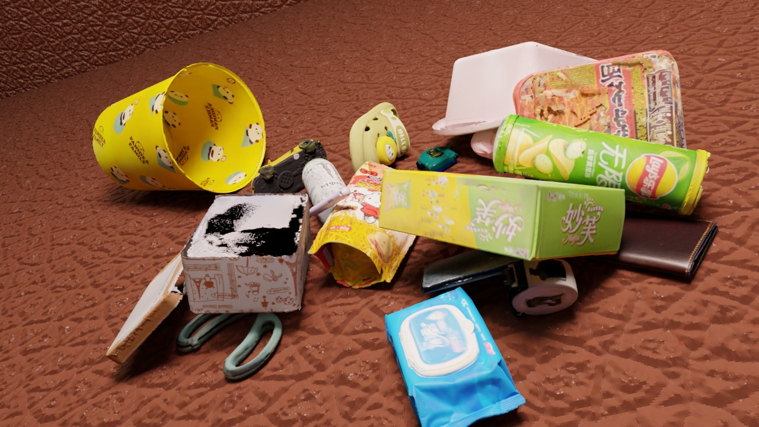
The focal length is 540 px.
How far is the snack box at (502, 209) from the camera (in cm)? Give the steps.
Opposite edges: (379, 206), (623, 228)
Physical size ≈ 26.1 cm
Apparent size = √((623 − 379)² + (228 − 206)²) = 245 px
Depth = focal length × physical size / apparent size = 540 × 26.1 / 245 = 57.5 cm
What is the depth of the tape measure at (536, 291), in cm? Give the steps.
Opposite edges: (504, 283), (576, 283)
Physical size ≈ 7.0 cm
Apparent size = 576 − 504 = 72 px
Depth = focal length × physical size / apparent size = 540 × 7.0 / 72 = 52.5 cm
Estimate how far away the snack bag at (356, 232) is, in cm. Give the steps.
Opposite edges: (391, 168), (327, 271)
Physical size ≈ 16.0 cm
Apparent size = √((391 − 327)² + (271 − 168)²) = 121 px
Depth = focal length × physical size / apparent size = 540 × 16.0 / 121 = 71.4 cm
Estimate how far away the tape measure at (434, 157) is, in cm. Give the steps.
Opposite edges: (418, 157), (457, 160)
Physical size ≈ 6.0 cm
Apparent size = √((457 − 418)² + (160 − 157)²) = 39 px
Depth = focal length × physical size / apparent size = 540 × 6.0 / 39 = 83.1 cm
